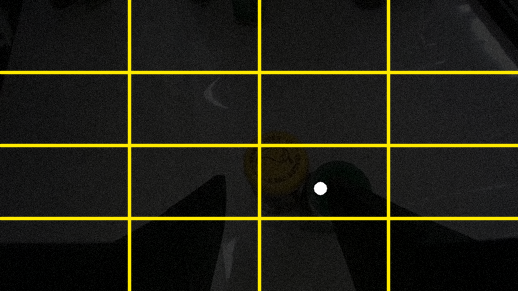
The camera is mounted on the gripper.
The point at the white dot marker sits 8.5 centimetres from the gripper's fingertips.
